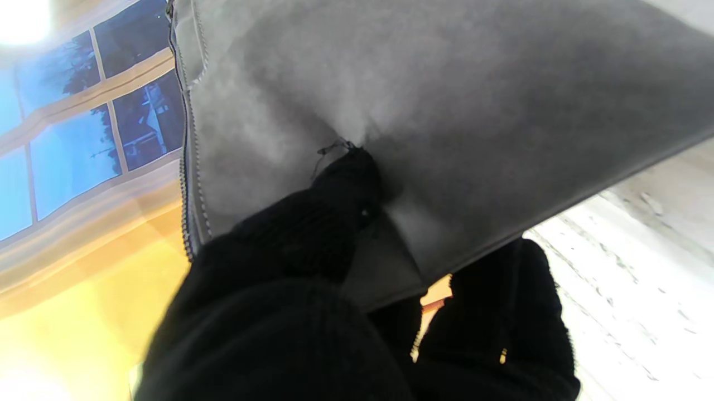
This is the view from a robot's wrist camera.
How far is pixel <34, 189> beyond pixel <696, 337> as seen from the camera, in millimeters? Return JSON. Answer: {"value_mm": 490}
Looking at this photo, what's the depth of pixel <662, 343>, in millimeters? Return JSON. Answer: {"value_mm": 187}
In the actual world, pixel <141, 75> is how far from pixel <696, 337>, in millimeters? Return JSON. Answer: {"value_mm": 1025}
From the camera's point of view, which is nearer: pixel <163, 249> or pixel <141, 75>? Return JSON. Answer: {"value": "pixel <163, 249>"}
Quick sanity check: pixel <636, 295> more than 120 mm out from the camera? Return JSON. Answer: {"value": true}
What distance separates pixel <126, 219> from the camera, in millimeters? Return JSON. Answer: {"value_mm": 573}
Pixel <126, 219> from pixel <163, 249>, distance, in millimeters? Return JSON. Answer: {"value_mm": 105}
